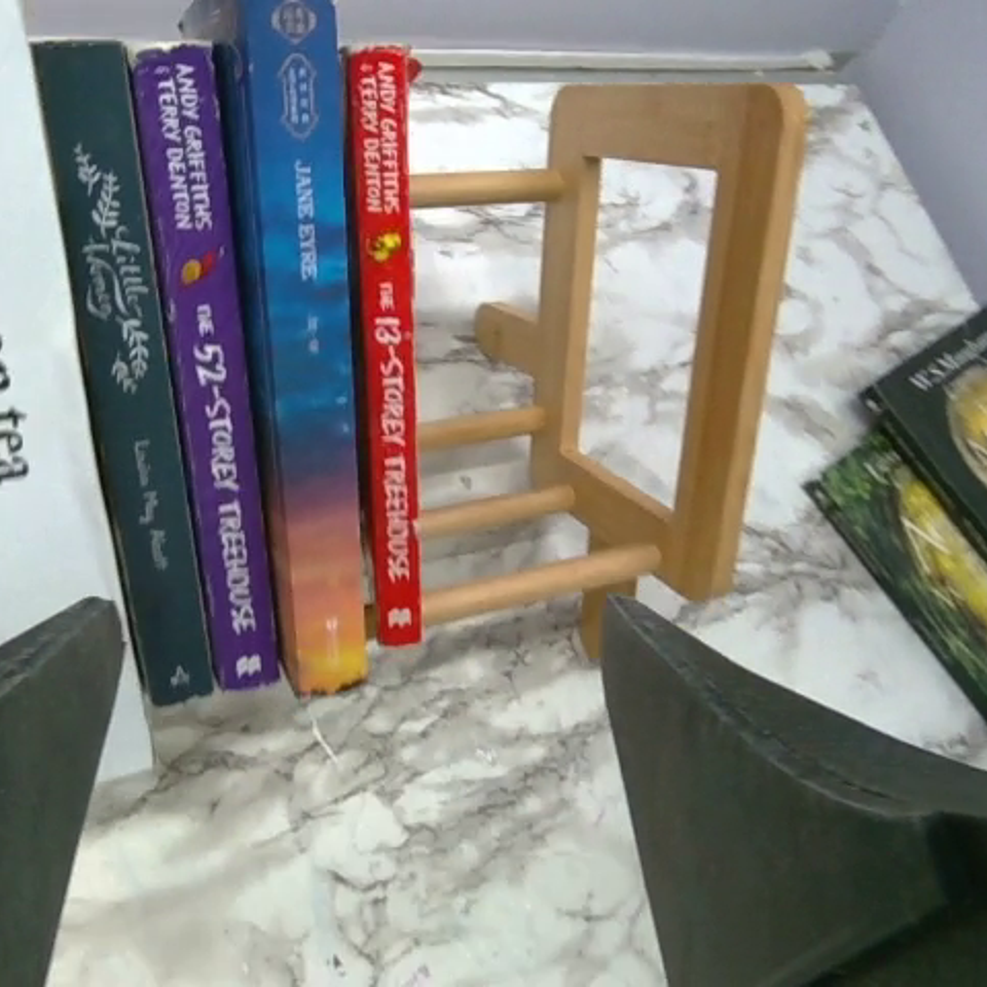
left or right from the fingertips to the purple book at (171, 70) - left
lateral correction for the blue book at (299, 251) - left
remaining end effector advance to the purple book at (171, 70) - 14.3 cm
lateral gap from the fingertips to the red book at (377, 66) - right 0.2 cm
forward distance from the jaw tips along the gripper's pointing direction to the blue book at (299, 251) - 12.2 cm
